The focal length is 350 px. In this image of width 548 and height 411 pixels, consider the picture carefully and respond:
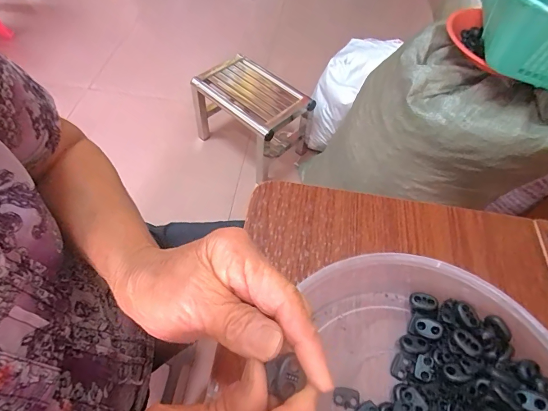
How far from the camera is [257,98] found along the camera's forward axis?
926mm

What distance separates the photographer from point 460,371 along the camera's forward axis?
25.0 cm

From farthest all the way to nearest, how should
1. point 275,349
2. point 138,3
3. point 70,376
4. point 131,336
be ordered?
point 138,3, point 131,336, point 70,376, point 275,349

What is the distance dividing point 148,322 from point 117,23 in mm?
1864

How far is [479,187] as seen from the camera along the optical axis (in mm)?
552

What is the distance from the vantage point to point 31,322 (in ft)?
0.72

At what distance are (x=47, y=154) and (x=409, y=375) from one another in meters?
0.33

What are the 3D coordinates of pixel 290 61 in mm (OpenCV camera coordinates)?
(83, -713, 1727)

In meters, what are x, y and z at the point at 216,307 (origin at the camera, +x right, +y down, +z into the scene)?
(-0.029, 0.052, 0.177)

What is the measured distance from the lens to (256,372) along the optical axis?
0.16 m

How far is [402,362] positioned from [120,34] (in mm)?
1890

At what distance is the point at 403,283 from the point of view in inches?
11.35

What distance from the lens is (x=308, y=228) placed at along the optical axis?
0.34m

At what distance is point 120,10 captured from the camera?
1651 mm

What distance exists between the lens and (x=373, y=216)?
34.2cm

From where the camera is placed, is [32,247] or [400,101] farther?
[400,101]

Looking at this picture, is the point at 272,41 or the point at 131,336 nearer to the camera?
the point at 131,336

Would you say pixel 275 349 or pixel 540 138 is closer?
pixel 275 349

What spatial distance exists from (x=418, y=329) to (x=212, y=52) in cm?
175.3

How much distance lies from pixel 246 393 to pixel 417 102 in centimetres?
50.0

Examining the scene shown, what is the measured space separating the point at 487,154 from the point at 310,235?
1.047 ft

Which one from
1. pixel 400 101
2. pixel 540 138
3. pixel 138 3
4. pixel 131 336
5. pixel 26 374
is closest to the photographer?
pixel 26 374

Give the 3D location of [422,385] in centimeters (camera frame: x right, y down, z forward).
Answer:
(10.7, 13.0, 25.2)
